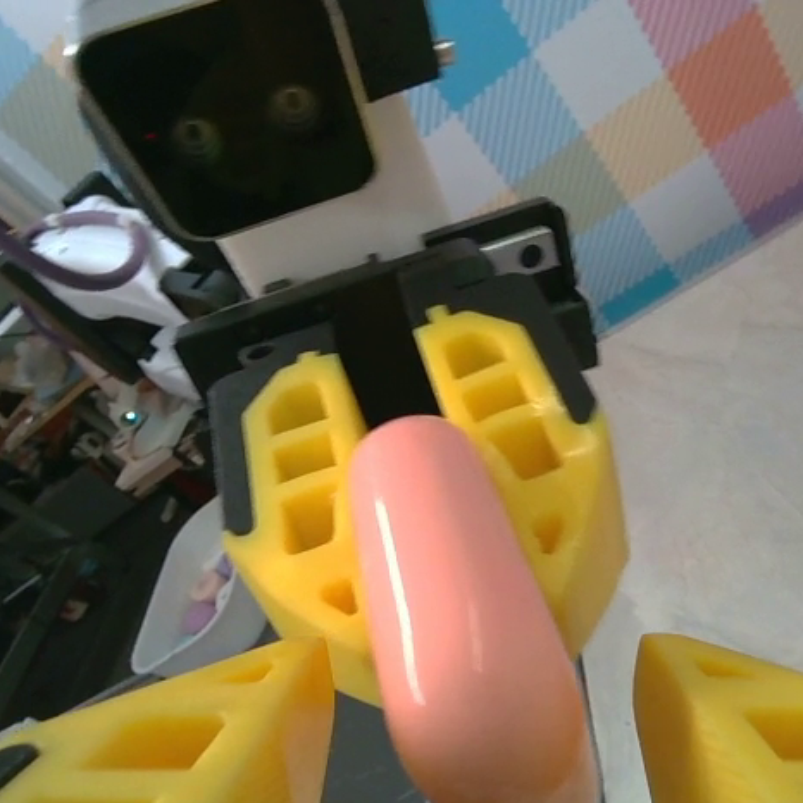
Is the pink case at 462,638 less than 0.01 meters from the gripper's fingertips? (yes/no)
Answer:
no
